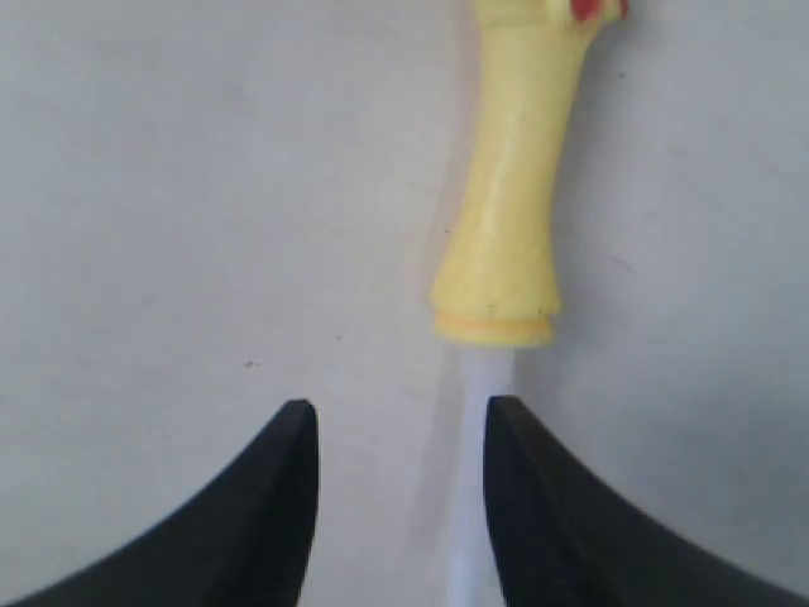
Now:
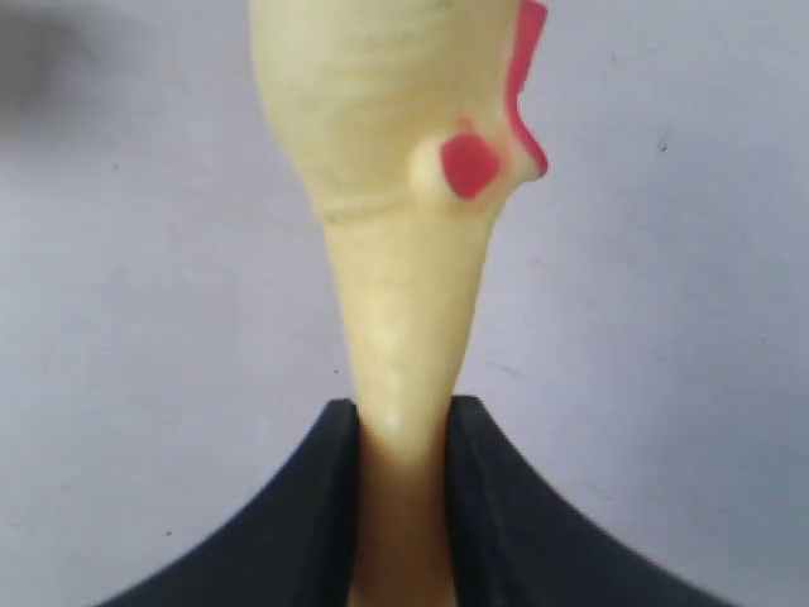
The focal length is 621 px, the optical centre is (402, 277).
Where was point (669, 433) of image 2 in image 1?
[758, 350]
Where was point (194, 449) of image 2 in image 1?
[289, 283]
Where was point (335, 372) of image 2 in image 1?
[446, 232]
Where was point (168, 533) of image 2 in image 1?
[252, 361]
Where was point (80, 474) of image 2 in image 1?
[170, 288]
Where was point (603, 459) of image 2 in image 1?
[688, 364]
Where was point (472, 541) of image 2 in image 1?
on the gripper
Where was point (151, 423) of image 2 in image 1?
[249, 248]
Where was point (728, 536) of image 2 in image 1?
[783, 455]
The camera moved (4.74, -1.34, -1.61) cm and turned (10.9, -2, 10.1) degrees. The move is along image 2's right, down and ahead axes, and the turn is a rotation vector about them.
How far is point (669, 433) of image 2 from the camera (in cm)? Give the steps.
Match in image 1: (758, 350)
Lens distortion: small
Without the rotation = (758, 350) rotated by (-10.9, 2, -10.1) degrees = (818, 406)
Parallax in x = 818 - 669 = 149 px
Pixels from centre = 818 - 402 = 416 px
Depth = (focal length * move right - pixels from centre * move ahead) / parallax = (621 * 4.74 - 416 * (-1.61)) / 149 = (2943.54 - (-669.76)) / 149 = 3613.3 / 149 = 24.3 cm
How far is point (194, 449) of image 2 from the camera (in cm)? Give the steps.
Match in image 1: (289, 283)
Lens distortion: small
Without the rotation = (289, 283) rotated by (-10.9, 2, -10.1) degrees = (322, 420)
Parallax in x = 322 - 194 = 128 px
Pixels from centre = 322 - 402 = -80 px
Depth = (focal length * move right - pixels from centre * move ahead) / parallax = (621 * 4.74 - (-80) * (-1.61)) / 128 = (2943.54 - 128.8) / 128 = 2814.74 / 128 = 22.0 cm
